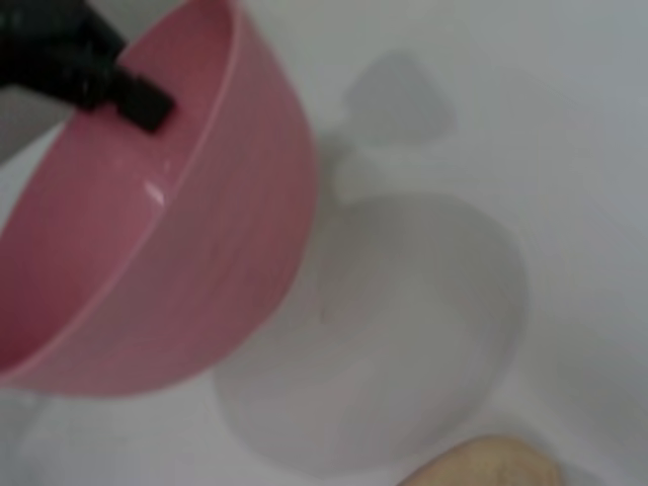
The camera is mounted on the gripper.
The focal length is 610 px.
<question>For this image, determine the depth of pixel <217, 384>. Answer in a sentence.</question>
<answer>Pixel <217, 384> appears at a camera distance of 0.315 m.</answer>
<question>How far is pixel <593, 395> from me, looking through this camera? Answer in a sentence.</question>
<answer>Pixel <593, 395> lies at roughly 0.225 m from the camera.</answer>
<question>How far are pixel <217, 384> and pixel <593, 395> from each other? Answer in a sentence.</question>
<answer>The distance of pixel <217, 384> from pixel <593, 395> is about 0.179 m.</answer>
